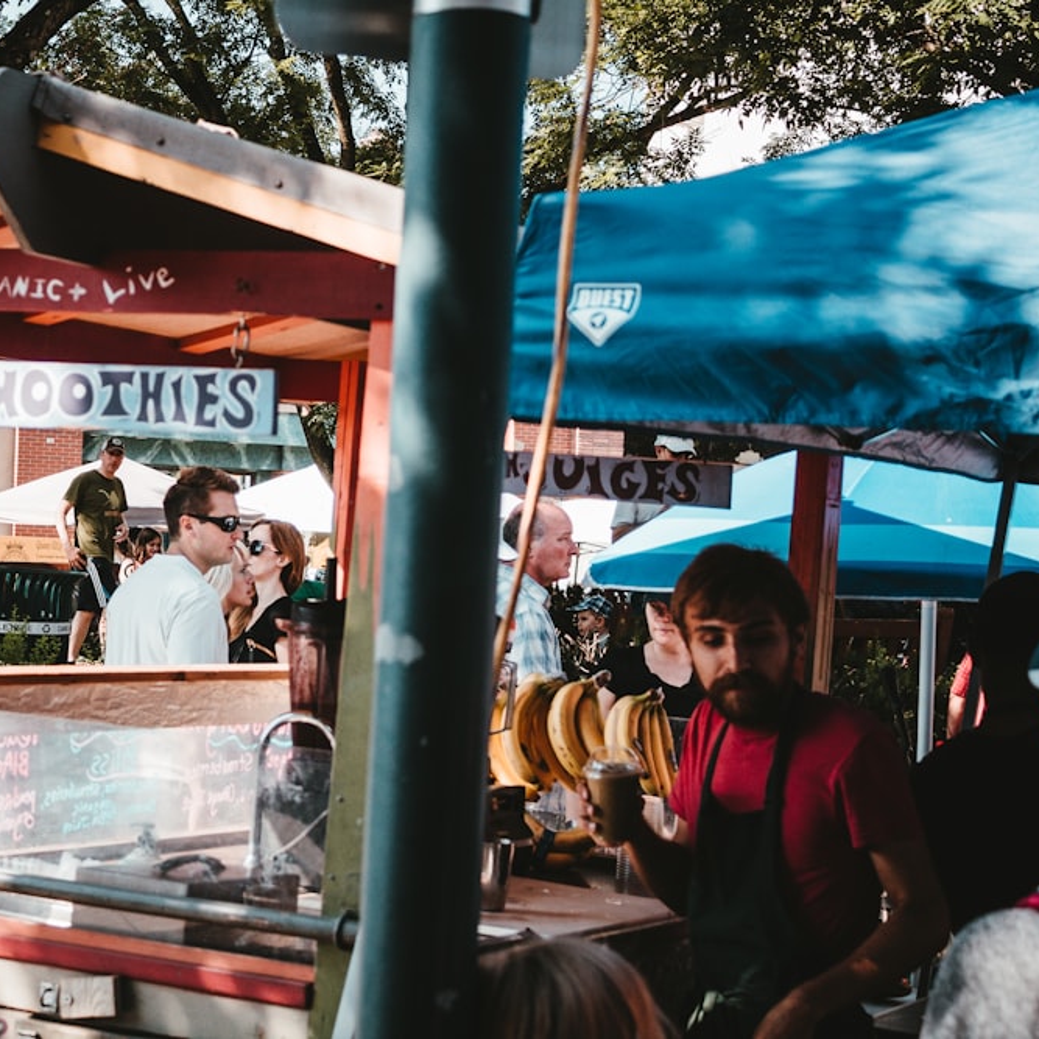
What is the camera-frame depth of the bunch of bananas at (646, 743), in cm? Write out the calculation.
Opposite edges: (631, 695), (657, 796)
Real span parallel to the image plane ≈ 30.8 cm
Apparent span = sqrt((657 - 631)^2 + (796 - 695)^2) = 104 px
Focal length ≈ 1610 px
Depth = focal length * real span / apparent span = 1610 * 30.8 / 104 = 476.8 cm
